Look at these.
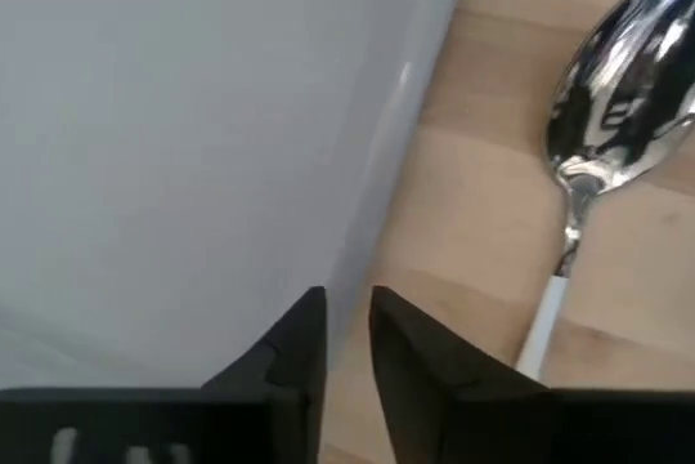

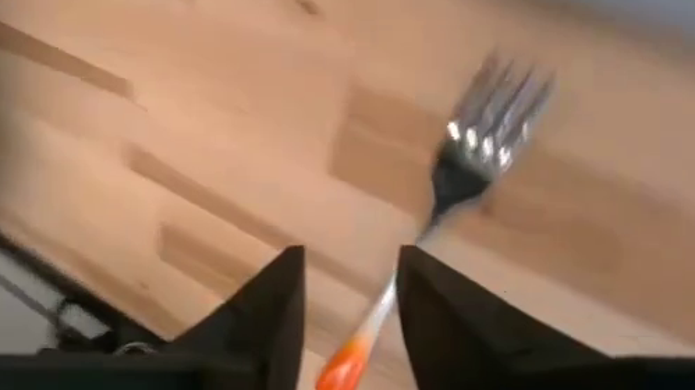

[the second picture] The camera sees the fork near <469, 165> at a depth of fifteen centimetres.
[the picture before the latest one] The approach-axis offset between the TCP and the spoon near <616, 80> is three centimetres.
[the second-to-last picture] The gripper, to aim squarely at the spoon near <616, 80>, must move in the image up.
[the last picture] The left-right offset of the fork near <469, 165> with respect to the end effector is four centimetres to the right.
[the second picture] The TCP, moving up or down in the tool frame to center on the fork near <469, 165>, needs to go one centimetre up.
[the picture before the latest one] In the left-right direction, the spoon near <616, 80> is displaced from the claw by seven centimetres to the right.
